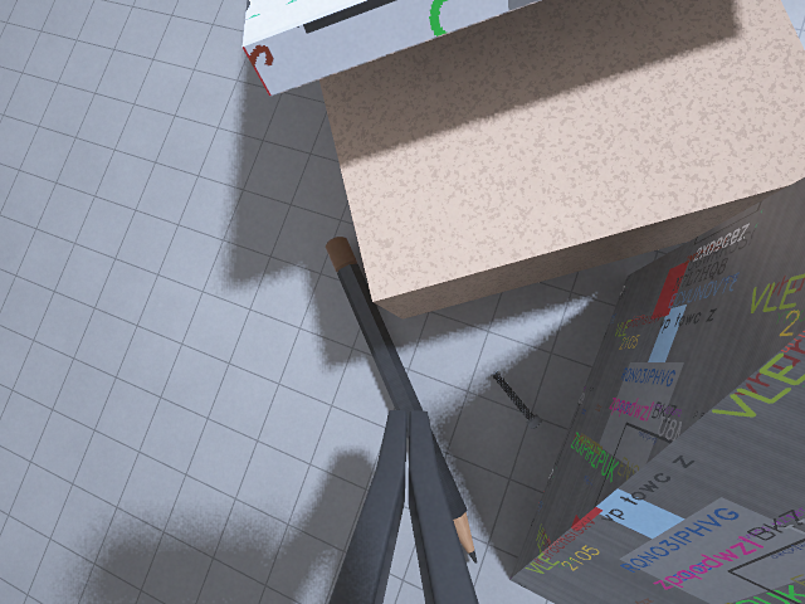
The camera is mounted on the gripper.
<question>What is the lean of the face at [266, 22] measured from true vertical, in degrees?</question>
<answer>66 deg</answer>
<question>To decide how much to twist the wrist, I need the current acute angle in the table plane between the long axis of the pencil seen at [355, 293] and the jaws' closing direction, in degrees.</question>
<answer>64 deg</answer>
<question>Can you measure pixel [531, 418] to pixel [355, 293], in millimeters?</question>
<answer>75 mm</answer>
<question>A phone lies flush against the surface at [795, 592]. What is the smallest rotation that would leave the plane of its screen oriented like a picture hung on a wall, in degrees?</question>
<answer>42 deg</answer>
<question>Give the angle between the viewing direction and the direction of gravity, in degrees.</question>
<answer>12 deg</answer>
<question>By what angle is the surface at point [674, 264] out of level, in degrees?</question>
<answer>90 deg</answer>
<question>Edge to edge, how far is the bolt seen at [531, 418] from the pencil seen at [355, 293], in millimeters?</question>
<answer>27 mm</answer>
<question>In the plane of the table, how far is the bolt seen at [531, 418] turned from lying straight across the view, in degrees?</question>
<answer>52 deg</answer>
